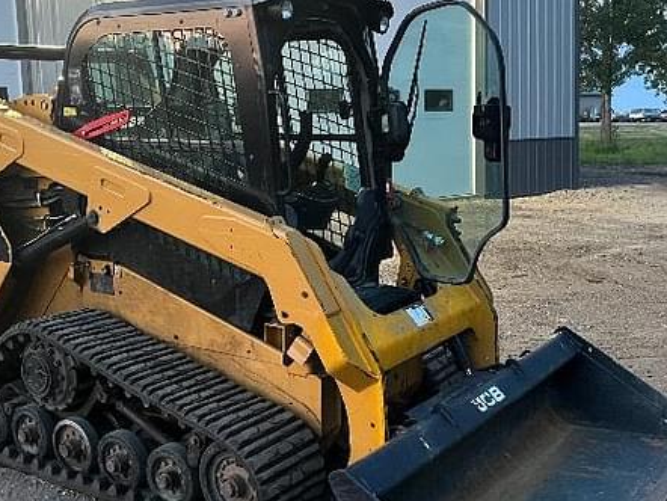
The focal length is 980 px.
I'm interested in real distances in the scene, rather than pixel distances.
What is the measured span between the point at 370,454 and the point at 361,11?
219 centimetres

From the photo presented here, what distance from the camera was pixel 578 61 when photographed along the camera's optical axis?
17507 millimetres

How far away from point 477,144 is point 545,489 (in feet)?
4.80

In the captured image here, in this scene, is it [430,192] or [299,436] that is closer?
[299,436]

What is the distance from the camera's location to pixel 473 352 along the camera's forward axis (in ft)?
15.0

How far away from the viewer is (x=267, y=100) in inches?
155

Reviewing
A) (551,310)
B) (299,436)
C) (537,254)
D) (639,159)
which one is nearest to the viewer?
(299,436)

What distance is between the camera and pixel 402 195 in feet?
15.2

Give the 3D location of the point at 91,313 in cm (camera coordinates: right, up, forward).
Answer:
(-112, -29, 452)

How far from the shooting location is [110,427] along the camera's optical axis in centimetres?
425

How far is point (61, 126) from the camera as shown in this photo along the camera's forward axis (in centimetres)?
468

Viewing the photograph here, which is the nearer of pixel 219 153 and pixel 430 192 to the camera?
pixel 219 153

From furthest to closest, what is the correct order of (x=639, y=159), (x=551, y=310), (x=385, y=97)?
(x=639, y=159) → (x=551, y=310) → (x=385, y=97)

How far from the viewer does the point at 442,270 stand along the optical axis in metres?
4.46

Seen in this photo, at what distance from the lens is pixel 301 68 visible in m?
4.27

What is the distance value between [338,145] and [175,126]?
750 mm

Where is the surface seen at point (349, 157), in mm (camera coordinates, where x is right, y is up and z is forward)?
(73, 431, 4538)

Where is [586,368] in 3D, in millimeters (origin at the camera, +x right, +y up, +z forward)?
(1200, -562, 4657)

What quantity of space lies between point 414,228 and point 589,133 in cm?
4086

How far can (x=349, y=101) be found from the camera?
457cm

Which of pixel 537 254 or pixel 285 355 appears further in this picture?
pixel 537 254

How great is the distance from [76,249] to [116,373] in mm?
889

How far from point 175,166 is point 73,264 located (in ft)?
2.58
